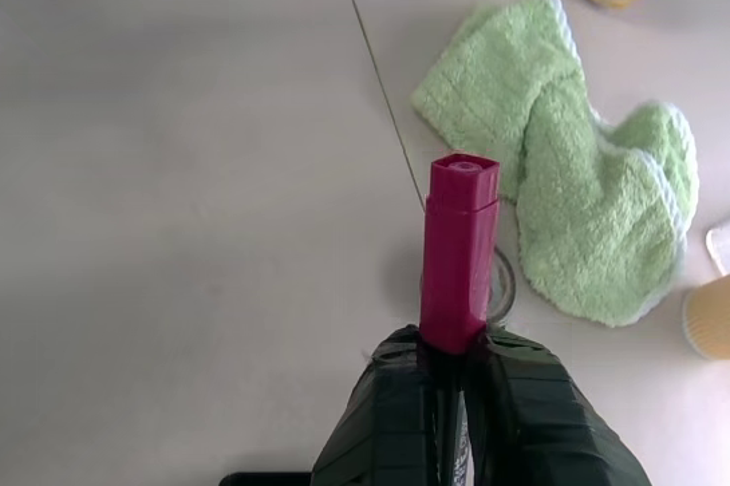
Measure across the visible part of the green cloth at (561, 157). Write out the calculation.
True size ≈ 19.4 cm
Opposite edges: (446, 50), (678, 266)
Apparent size = √((678 − 446)² + (266 − 50)²) = 317 px
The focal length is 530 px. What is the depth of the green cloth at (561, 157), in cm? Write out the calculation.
Distance from the camera = focal length × true size / apparent size = 530 × 19.4 / 317 = 32.4 cm
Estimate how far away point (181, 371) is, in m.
0.239
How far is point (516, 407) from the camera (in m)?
0.069
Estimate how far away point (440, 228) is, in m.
0.085
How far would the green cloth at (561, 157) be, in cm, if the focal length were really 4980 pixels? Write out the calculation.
Distance from the camera = focal length × true size / apparent size = 4980 × 19.4 / 317 = 304.8 cm
